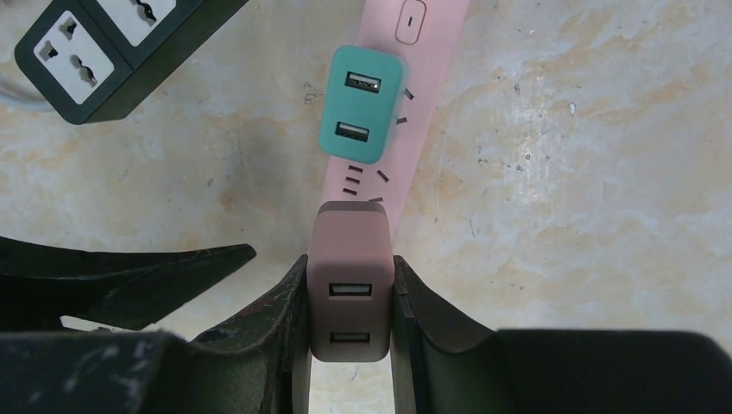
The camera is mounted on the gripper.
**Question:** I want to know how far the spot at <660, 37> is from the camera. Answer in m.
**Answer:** 0.175 metres

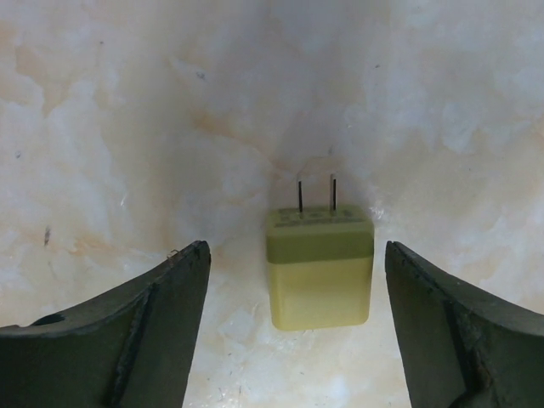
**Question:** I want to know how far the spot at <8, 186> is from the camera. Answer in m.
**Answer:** 0.151 metres

